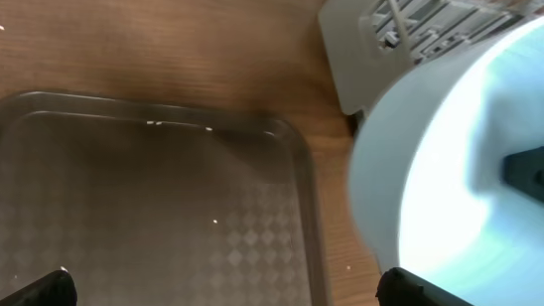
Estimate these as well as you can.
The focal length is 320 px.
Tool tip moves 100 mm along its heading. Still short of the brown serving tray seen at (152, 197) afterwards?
yes

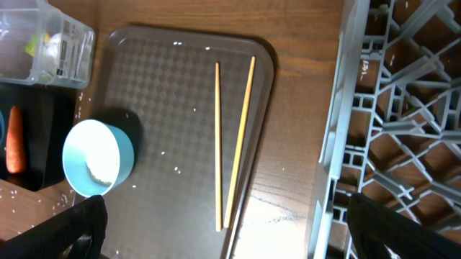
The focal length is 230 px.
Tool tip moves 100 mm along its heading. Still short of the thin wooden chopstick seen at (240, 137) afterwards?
yes

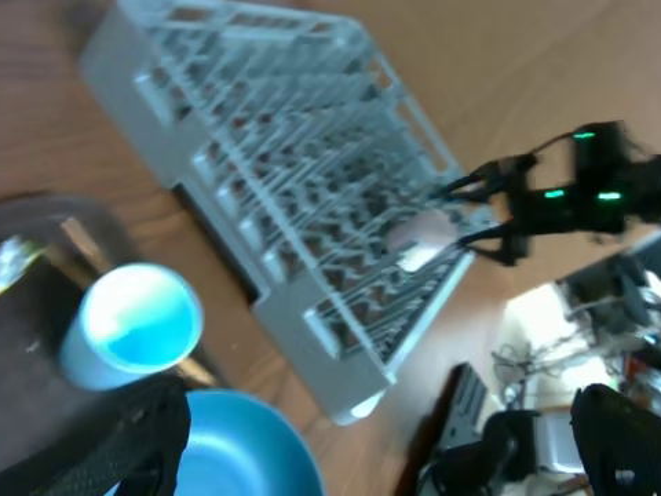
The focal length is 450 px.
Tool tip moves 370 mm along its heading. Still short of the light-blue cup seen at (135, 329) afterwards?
no

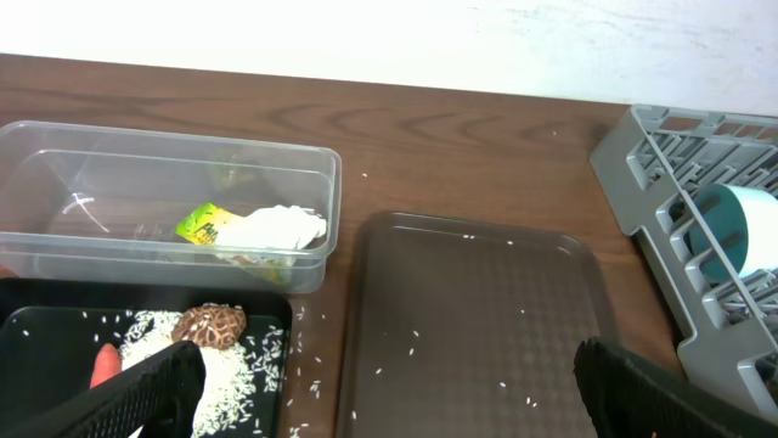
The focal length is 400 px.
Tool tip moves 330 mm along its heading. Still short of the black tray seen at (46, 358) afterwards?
no

